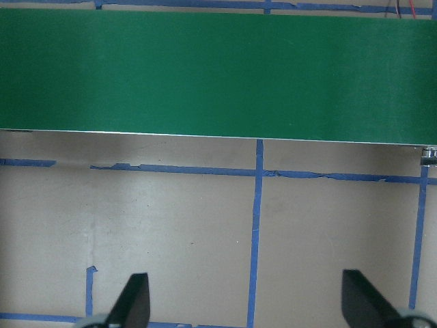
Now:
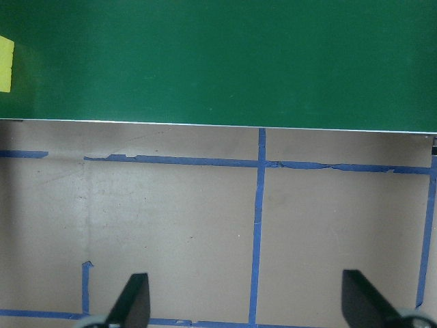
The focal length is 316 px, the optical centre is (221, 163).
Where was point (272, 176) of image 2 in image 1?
[269, 185]
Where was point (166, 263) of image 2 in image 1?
[168, 268]
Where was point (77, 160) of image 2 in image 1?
[83, 168]
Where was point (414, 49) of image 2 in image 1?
[401, 66]
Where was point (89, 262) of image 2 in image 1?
[93, 266]
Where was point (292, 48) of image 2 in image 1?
[288, 65]
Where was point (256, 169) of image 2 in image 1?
[254, 178]
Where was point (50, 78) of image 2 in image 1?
[61, 91]
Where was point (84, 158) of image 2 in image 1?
[90, 167]
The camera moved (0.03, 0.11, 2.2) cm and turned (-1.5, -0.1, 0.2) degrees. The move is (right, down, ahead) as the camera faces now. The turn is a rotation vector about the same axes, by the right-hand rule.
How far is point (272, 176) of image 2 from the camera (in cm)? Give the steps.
Match in image 1: (269, 185)
Lens distortion: small
With the camera's turn undone = (269, 185) rotated by (1.5, 0.1, -0.2) degrees = (270, 177)
Disparity in x = 270 - 272 = -2 px, too small to triangulate
Depth ≈ 44.5 cm
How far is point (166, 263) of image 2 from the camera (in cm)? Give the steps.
Match in image 1: (168, 268)
Lens distortion: small
With the camera's turn undone = (168, 268) rotated by (1.5, 0.1, -0.2) degrees = (169, 259)
Disparity in y = 259 - 263 = -4 px, too small to triangulate
Depth ≈ 46.2 cm
